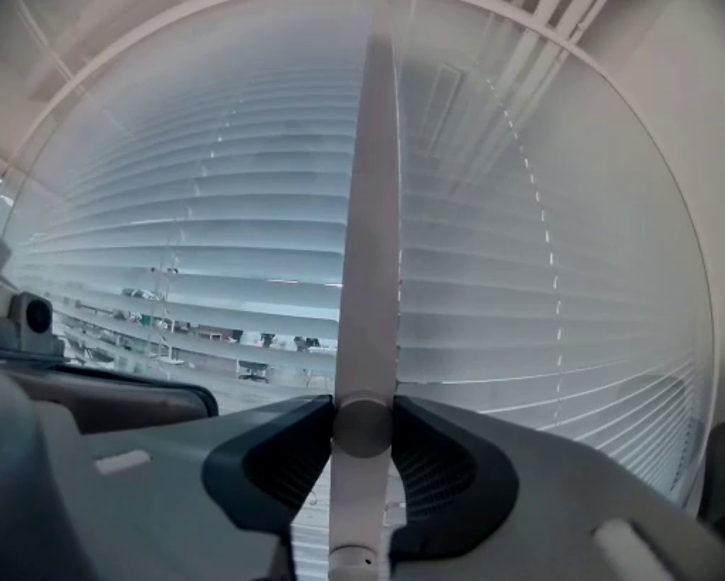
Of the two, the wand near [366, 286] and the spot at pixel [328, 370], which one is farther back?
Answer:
The spot at pixel [328, 370].
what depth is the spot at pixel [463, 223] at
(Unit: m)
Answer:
0.175 m.
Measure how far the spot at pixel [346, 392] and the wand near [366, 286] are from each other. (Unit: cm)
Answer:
5.4 cm.
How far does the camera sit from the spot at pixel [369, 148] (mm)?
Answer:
119 mm.
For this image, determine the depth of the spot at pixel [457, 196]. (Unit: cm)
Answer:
18.1 cm.
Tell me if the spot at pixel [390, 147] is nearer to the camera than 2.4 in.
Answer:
No.
